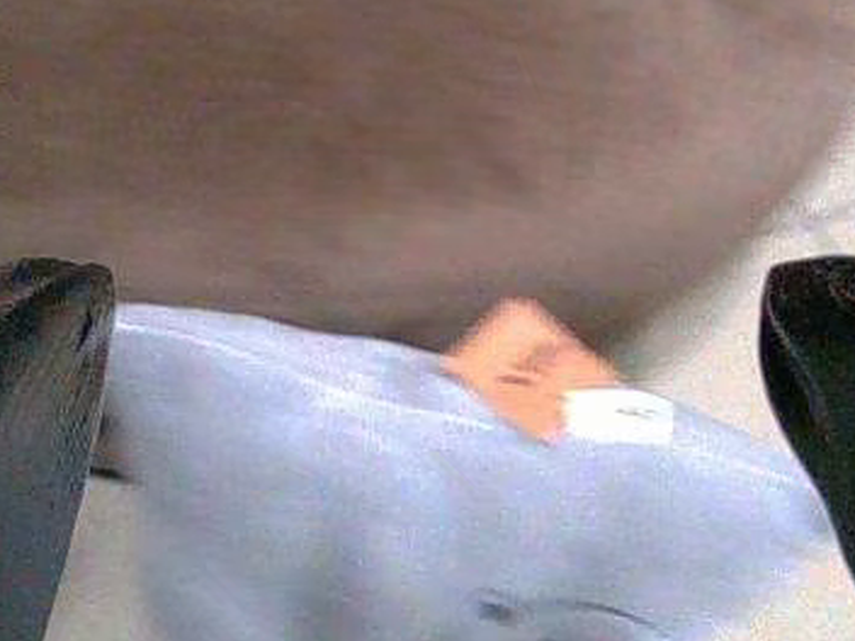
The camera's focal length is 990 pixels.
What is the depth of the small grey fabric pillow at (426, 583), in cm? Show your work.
True size ≈ 22.1 cm
Edge pixels: (142, 548), (726, 620)
Apparent size = √((726 - 142)² + (620 - 548)²) = 588 px
Distance from the camera = focal length × true size / apparent size = 990 × 22.1 / 588 = 37.2 cm
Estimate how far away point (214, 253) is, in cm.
38.2
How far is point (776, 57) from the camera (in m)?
0.469
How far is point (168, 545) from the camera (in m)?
0.378
